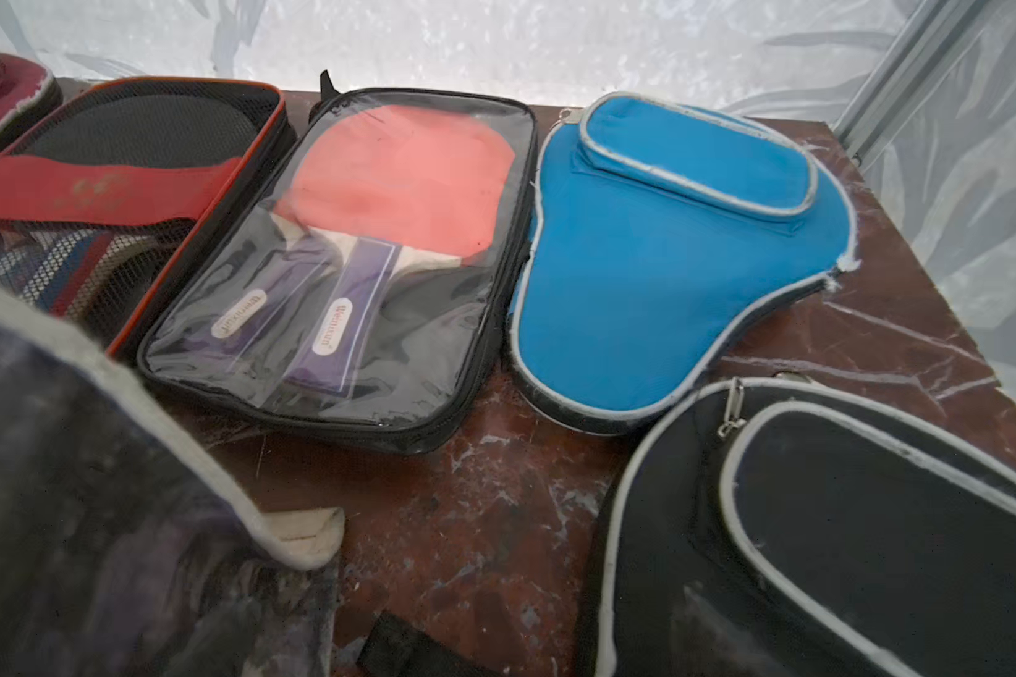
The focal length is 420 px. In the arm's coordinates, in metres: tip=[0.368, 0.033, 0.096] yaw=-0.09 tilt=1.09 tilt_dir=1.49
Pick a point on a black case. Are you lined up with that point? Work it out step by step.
Black case: pixel (838, 546)
Spot straight below the gripper: (458, 646)
Gap right in the image ~ 0.129 m
Gap up in the image ~ 0.025 m
Image right, in the arm's axes = (cos(yaw), sin(yaw)) = (cos(-0.09), sin(-0.09)) = (0.996, -0.090)
Image up, in the arm's axes = (-sin(yaw), cos(yaw)) = (0.090, 0.996)
Move = gap right * image right + gap up * image up = 0.129 * (0.996, -0.090) + 0.025 * (0.090, 0.996) = (0.131, 0.013) m
Target = tip + move = (0.368, 0.033) + (0.131, 0.013) = (0.499, 0.046) m
Distance to move = sqrt(0.131**2 + 0.013**2) = 0.132 m
Lined up (within 0.02 m)? 0.132 >= 0.02, so no
